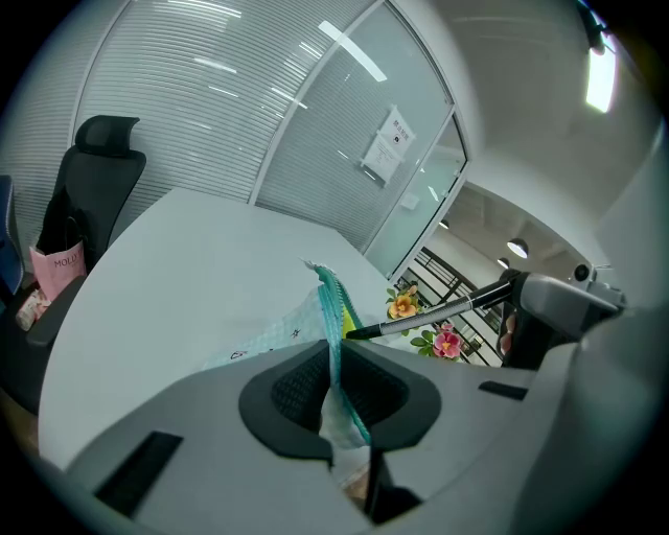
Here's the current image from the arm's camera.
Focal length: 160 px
[INFO] estimated depth of the spot at (421,149) (mm): 1084
[INFO] more distant: the spot at (475,275) or the spot at (385,255): spot at (475,275)
[INFO] proximity winner the spot at (220,343) vs the spot at (250,319): spot at (220,343)
[INFO] the spot at (366,140) depth (mm): 849
[INFO] lens-to-spot at (216,173) distance (mm): 587
